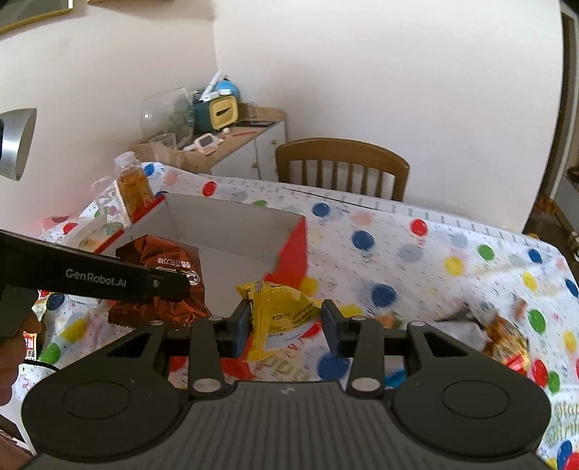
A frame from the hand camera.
Query: How much is the distance from the surface at column 385, row 71 to the surface at column 397, row 44?
Result: 13.4 cm
Query: Estimate depth: the surface at column 296, row 128.
Result: 118.7 cm
Query: Estimate the camera's range to the surface at column 385, row 71.
Result: 87.9 cm
